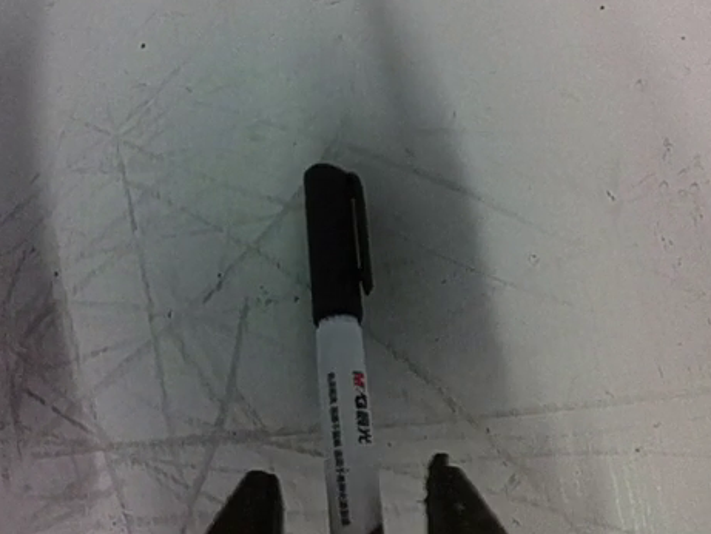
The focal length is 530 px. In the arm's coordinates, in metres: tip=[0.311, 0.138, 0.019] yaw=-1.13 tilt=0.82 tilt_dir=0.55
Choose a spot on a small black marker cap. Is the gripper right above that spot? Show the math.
Small black marker cap: at (335, 195)
Spot straight below the gripper: (373, 477)
Gap right in the image: about -0.007 m
Gap up in the image: about 0.069 m
Image right, in the arm's axes = (cos(yaw), sin(yaw)) = (cos(-1.13), sin(-1.13)) = (0.427, -0.904)
Image up, in the arm's axes = (-sin(yaw), cos(yaw)) = (0.904, 0.427)
Move = gap right * image right + gap up * image up = -0.007 * (0.427, -0.904) + 0.069 * (0.904, 0.427) = (0.059, 0.036) m
Goal = tip + move = (0.311, 0.138) + (0.059, 0.036) = (0.370, 0.174) m
Distance to move = sqrt(0.059^2 + 0.036^2) = 0.069 m
Lined up (within 0.02 m)? 0.069 >= 0.02, so no
